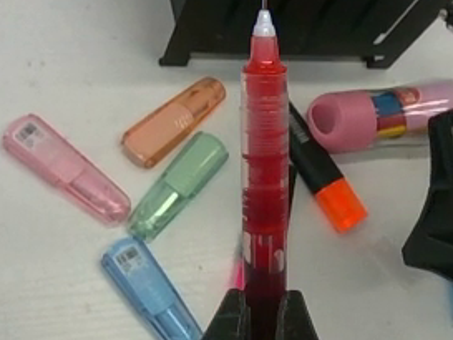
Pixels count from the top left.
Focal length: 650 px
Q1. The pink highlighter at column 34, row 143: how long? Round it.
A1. ~9 cm.

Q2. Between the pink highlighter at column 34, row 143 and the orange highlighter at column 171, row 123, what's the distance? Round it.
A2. ~9 cm.

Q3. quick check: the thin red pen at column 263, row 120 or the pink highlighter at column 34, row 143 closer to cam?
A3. The thin red pen.

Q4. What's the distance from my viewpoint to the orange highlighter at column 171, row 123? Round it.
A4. ~42 cm.

